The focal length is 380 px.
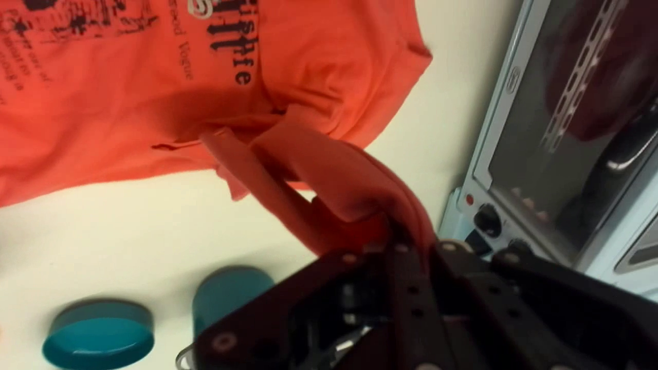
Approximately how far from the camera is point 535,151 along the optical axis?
422mm

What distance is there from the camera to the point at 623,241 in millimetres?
311

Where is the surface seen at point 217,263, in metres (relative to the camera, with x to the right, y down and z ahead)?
(-0.139, 0.095, 0.461)

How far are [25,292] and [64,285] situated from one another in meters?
0.04

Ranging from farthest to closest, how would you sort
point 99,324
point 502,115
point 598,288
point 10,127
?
point 99,324, point 502,115, point 10,127, point 598,288

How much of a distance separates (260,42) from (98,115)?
0.458 ft

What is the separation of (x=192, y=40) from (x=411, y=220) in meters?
0.24

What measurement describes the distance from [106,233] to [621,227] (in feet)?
1.52

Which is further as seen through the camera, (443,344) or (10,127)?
(10,127)

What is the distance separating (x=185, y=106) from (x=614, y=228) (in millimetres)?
364

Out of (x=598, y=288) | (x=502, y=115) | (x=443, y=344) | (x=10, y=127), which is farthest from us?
(x=502, y=115)

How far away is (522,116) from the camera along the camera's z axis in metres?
0.39

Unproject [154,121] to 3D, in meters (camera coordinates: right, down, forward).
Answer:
(-0.148, -0.055, 0.316)

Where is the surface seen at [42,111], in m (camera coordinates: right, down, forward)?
(-0.223, -0.058, 0.293)

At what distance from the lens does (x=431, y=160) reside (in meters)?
0.47

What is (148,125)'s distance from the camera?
1.037 feet

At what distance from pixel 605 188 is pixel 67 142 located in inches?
16.70

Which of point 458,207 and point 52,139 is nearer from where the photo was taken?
point 52,139

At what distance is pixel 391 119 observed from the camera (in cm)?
41.1

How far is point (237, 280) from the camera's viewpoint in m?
0.46

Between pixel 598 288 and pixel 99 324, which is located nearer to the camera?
pixel 598 288

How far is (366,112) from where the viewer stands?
37.9 cm

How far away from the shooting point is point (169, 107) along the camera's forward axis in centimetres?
31.6
